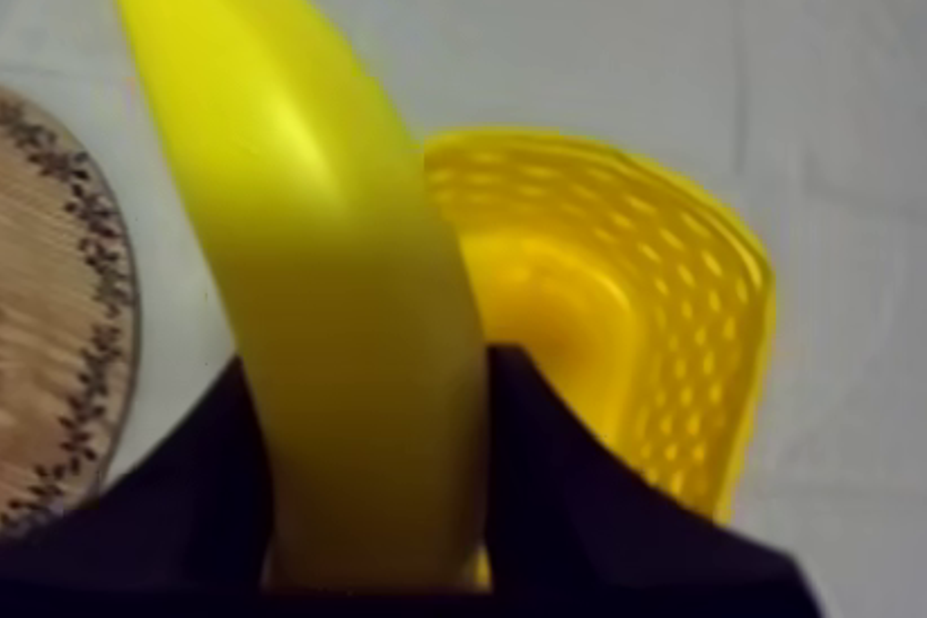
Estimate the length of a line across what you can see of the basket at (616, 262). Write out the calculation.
Physical size: about 17.1 cm
Edges: (452, 134), (752, 404)
Size in the image = sqrt((752 - 452)^2 + (404 - 134)^2) = 404 px
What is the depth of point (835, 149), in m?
0.486
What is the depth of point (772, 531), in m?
0.418
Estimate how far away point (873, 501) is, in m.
0.424
